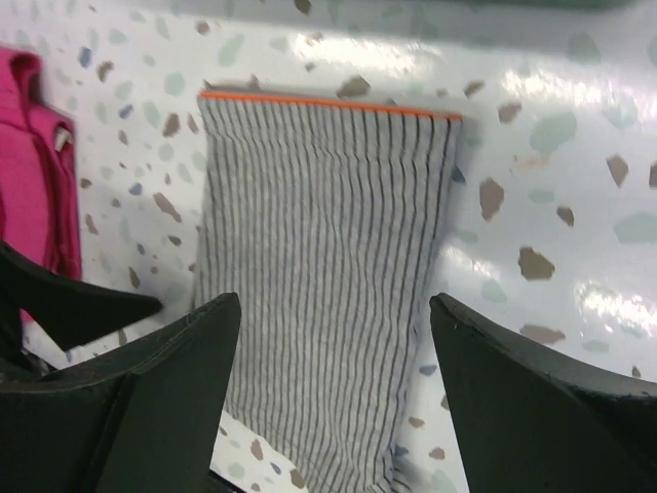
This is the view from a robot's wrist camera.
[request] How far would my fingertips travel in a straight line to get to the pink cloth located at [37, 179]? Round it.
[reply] About 12 inches.
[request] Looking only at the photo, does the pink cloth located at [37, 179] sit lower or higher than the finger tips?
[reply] Higher.
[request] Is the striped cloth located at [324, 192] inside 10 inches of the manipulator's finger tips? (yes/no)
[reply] Yes.
